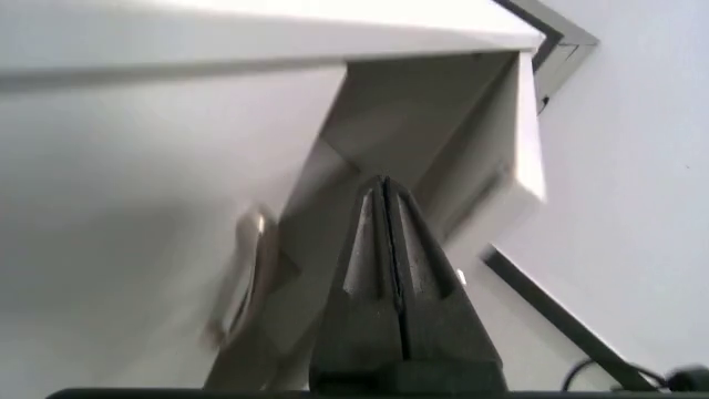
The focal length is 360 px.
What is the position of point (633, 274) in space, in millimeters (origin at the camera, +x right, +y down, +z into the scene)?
(710, 177, 917)

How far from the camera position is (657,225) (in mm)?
854

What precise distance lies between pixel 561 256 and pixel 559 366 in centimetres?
30.0

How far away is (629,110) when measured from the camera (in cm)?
80.4

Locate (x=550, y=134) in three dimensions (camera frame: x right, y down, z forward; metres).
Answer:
(0.488, -0.175, 0.902)

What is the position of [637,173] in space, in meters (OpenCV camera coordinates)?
(0.659, -0.073, 0.838)

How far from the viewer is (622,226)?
893 mm

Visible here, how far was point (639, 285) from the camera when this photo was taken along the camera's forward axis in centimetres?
91.8

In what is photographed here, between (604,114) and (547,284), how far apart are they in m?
0.49

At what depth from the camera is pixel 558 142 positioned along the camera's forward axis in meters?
0.90

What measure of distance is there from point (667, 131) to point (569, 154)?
7.41 inches

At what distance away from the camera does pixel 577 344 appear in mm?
1044

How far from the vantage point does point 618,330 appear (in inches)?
38.85

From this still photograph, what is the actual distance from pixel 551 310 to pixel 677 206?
41.7 cm

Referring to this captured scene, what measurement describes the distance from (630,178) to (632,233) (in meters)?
0.14

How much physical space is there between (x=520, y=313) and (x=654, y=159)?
1.716ft

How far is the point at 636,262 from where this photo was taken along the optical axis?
0.91m

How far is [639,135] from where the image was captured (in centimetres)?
81.0
